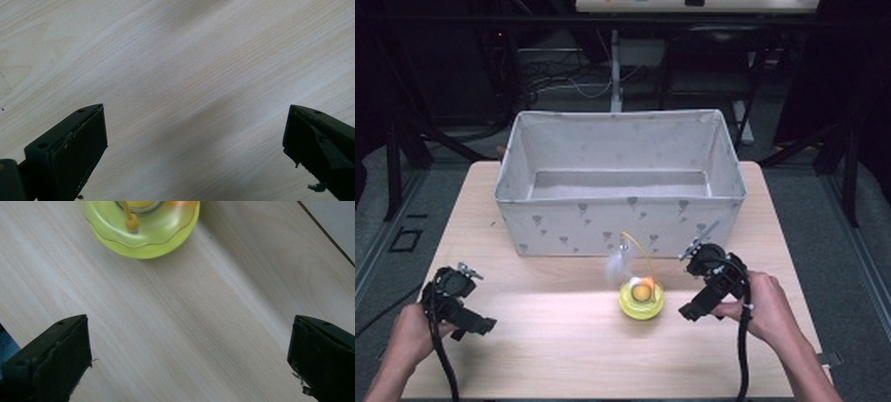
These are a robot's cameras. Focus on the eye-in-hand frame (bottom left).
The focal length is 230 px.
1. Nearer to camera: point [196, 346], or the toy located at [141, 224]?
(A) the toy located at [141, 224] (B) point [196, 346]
(A) the toy located at [141, 224]
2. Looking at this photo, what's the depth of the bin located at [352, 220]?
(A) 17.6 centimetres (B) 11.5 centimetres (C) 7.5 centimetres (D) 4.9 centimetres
(A) 17.6 centimetres
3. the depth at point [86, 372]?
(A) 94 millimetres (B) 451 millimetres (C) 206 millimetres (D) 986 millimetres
(C) 206 millimetres
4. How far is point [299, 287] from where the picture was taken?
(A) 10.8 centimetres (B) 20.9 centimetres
(B) 20.9 centimetres
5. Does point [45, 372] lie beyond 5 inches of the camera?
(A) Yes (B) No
(B) No
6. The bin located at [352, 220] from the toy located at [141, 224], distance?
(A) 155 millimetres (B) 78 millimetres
(A) 155 millimetres
